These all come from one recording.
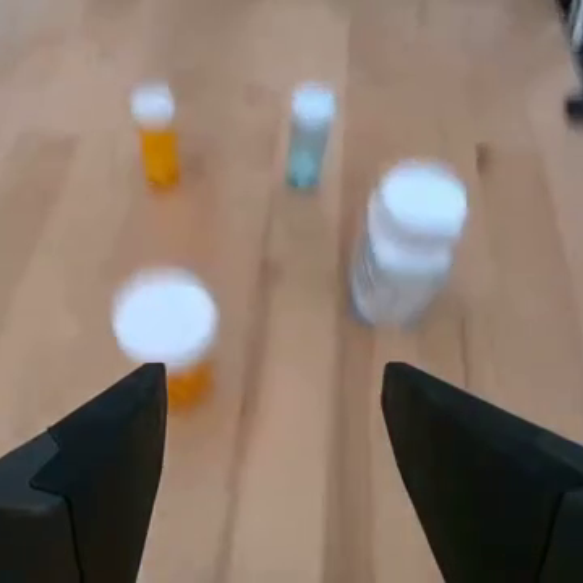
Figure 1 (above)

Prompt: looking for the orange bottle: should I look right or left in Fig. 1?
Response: left

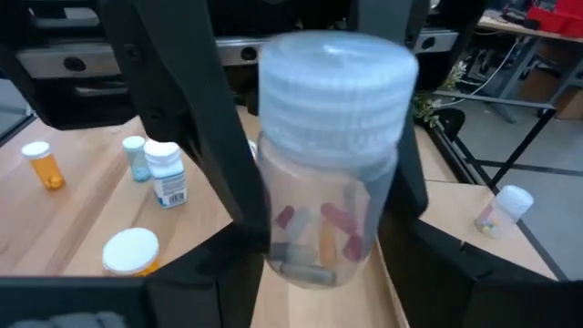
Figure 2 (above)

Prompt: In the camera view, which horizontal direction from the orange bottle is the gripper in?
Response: right

